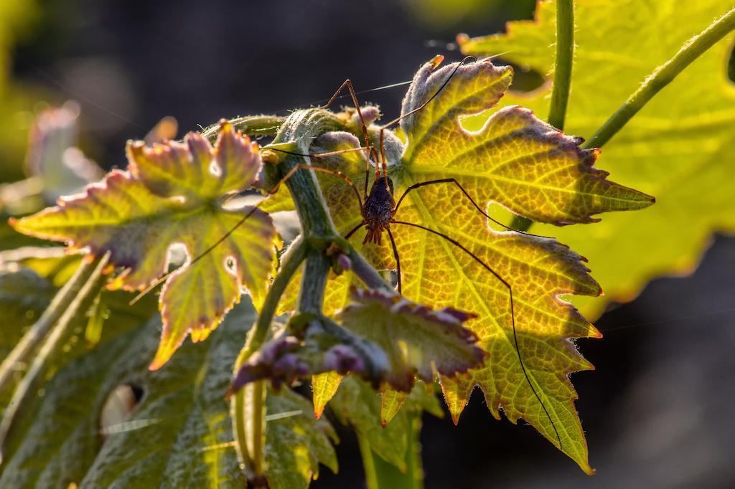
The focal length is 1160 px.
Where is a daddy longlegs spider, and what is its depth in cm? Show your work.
Position in the image: (387, 206)
Edges: (272, 150), (560, 437)
Span in the image = sqrt((560 - 272)^2 + (437 - 150)^2) = 407 px
Real span ≈ 5.2 cm
Distance from the camera = focal length * real span / span in the image = 1160 * 5.2 / 407 = 14.8 cm
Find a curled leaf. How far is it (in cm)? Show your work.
Position in the image: (174, 223)
Edges: (14, 221), (273, 256)
Span in the image = sqrt((273 - 14)^2 + (256 - 221)^2) = 261 px
Real span ≈ 2.9 cm
Distance from the camera = focal length * real span / span in the image = 1160 * 2.9 / 261 = 12.9 cm
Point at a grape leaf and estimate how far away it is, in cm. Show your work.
Position in the image: (519, 260)
Edges: (433, 63), (586, 471)
Span in the image = sqrt((586 - 433)^2 + (471 - 63)^2) = 436 px
Real span ≈ 5.6 cm
Distance from the camera = focal length * real span / span in the image = 1160 * 5.6 / 436 = 14.9 cm
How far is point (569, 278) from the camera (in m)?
0.146
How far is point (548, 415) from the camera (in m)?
0.148
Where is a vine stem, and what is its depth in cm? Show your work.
Position in the image: (293, 262)
Edges: (251, 482), (325, 112)
Span in the image = sqrt((325 - 251)^2 + (482 - 112)^2) = 377 px
Real span ≈ 4.0 cm
Distance from the camera = focal length * real span / span in the image = 1160 * 4.0 / 377 = 12.3 cm
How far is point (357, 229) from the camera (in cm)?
15.0
